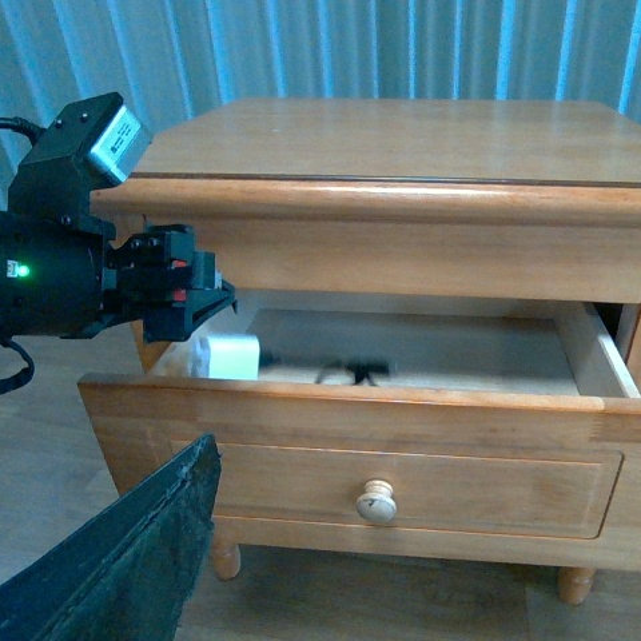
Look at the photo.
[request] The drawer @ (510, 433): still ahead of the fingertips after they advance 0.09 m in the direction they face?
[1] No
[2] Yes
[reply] [2] Yes
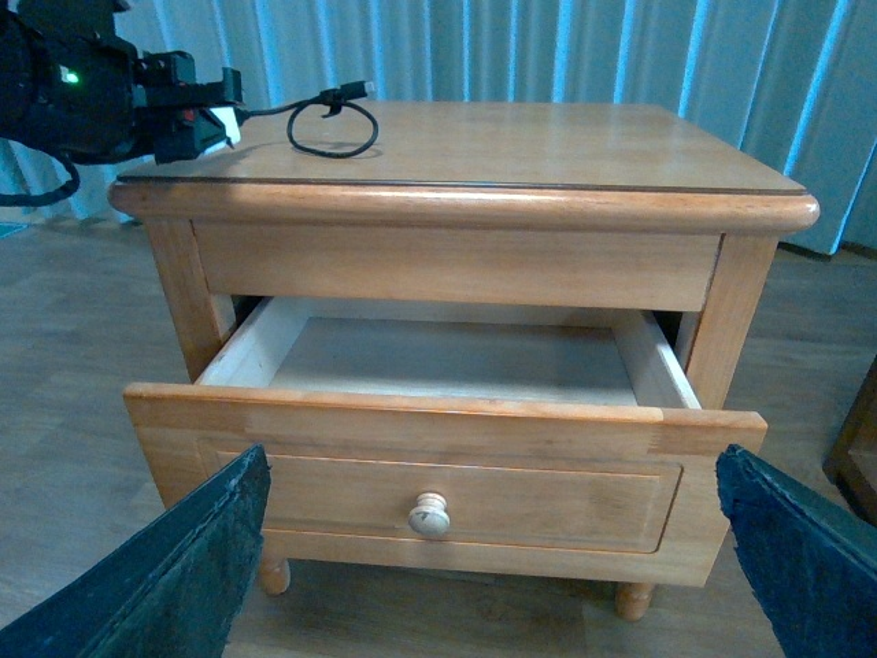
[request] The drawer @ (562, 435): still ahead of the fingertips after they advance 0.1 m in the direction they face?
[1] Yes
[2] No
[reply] [1] Yes
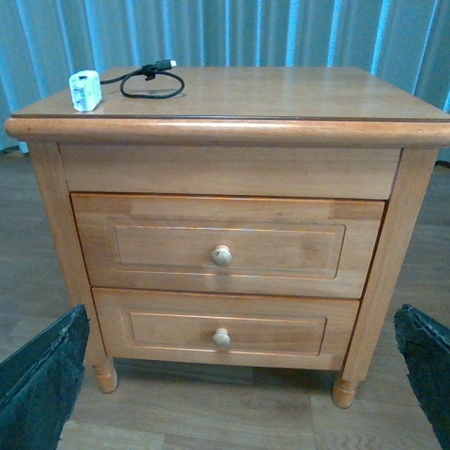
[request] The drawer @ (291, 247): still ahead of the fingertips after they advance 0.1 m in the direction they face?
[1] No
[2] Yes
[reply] [2] Yes
